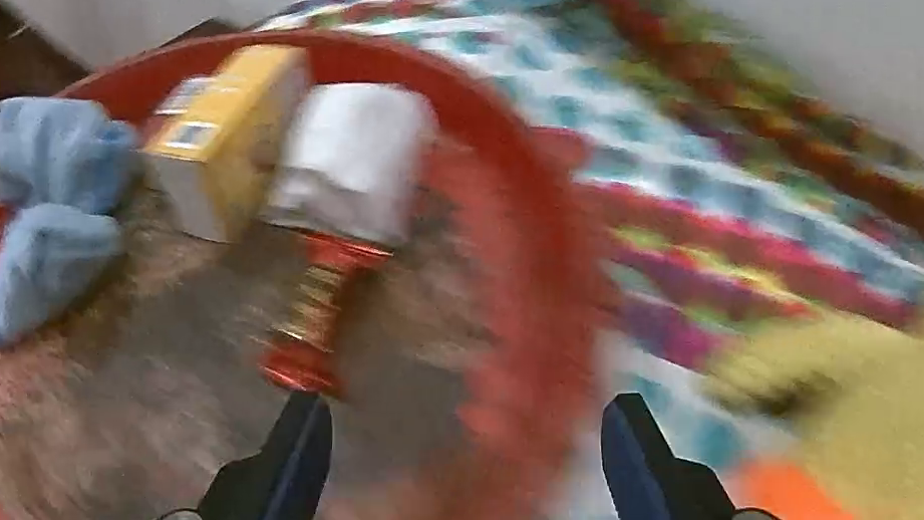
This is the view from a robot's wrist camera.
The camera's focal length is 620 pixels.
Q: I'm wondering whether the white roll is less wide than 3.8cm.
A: no
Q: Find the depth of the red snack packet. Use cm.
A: approximately 22.7cm
